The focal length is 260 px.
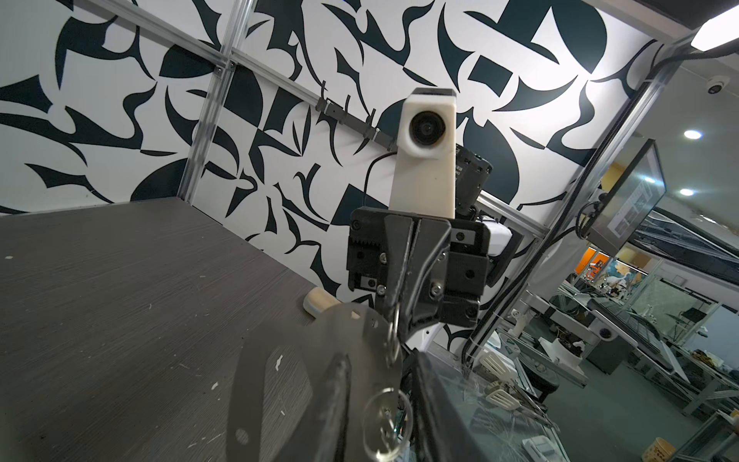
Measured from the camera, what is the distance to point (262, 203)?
834mm

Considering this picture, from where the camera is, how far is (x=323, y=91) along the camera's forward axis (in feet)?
2.429

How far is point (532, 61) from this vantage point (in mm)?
647

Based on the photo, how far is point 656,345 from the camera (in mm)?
497

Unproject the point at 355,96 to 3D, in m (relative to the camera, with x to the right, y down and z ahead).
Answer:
(-0.068, -0.327, 0.729)

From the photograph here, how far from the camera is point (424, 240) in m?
0.151

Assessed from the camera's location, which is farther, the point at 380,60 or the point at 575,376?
the point at 575,376

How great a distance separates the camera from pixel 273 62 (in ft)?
2.464

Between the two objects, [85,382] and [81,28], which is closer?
[85,382]

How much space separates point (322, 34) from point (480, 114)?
0.482 meters

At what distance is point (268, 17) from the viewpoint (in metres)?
0.735

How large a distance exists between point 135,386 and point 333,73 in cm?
73.8

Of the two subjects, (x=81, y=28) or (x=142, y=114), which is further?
(x=142, y=114)

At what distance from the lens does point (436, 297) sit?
165 mm

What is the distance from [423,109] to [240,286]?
0.622 metres

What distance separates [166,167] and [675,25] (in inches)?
52.19

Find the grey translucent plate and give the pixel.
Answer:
(333, 333)

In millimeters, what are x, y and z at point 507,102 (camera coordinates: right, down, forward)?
(331, -287, 671)
